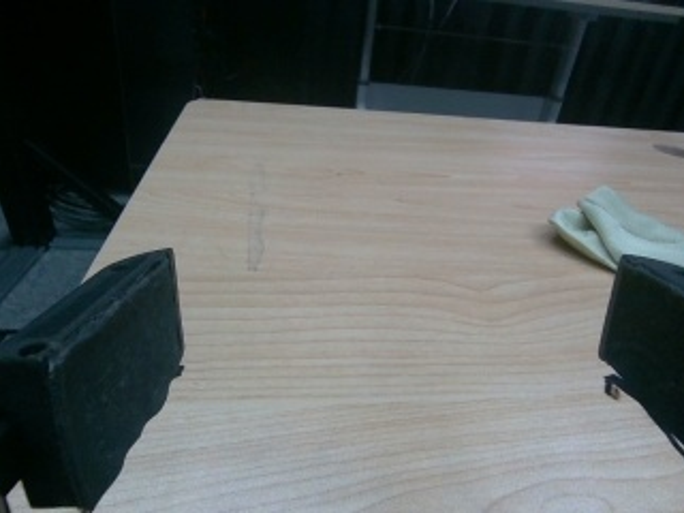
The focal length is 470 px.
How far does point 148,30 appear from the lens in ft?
3.015

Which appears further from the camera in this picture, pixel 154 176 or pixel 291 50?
pixel 291 50

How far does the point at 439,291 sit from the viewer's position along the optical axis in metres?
0.244

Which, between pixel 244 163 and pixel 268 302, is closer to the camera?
pixel 268 302

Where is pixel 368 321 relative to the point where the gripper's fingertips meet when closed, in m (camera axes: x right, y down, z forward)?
(0.001, 0.023, 0.106)

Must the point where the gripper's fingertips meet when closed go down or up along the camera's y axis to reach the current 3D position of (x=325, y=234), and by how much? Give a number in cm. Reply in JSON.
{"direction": "up", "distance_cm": 2.1}

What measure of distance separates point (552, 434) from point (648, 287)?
116 mm

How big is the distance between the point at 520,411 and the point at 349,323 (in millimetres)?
81

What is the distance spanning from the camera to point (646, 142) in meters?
0.558

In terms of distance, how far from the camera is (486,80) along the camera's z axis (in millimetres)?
1737

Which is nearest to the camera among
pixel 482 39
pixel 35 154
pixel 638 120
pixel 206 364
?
pixel 206 364

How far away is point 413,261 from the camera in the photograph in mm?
269

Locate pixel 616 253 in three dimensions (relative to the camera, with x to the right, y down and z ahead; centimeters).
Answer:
(16.9, -0.2, 28.1)

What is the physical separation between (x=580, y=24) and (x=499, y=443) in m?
1.867

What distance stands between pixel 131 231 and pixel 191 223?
1.32 inches

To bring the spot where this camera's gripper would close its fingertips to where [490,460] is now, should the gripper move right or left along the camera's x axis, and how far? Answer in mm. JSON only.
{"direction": "right", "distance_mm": 41}

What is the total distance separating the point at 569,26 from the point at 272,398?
1925mm

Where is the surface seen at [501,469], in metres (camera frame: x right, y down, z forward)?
(0.055, 0.073, 0.158)

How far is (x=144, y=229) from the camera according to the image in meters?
0.271

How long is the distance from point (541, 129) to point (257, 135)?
13.60 inches

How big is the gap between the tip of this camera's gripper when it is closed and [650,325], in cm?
5.5

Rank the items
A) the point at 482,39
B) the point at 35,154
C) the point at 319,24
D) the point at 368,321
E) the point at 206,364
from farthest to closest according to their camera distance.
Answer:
the point at 482,39 > the point at 319,24 > the point at 35,154 > the point at 368,321 > the point at 206,364

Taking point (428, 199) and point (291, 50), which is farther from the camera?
point (291, 50)

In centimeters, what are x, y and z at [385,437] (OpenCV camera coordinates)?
(1.6, 6.5, 16.5)

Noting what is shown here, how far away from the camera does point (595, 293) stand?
25.7cm

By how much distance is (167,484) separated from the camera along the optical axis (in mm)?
144

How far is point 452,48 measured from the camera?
65.41 inches
